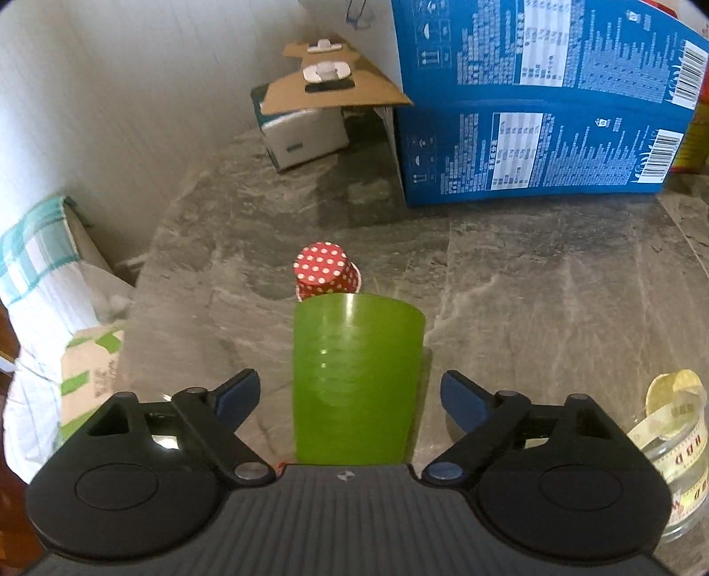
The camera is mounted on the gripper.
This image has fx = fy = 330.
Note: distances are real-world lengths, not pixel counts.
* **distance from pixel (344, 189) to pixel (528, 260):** 180 millimetres
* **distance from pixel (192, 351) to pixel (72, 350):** 325 millimetres
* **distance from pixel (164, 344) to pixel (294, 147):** 235 millimetres
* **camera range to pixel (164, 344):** 255 millimetres
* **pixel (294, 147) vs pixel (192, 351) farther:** Pixel (294, 147)
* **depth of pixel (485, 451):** 62 millimetres
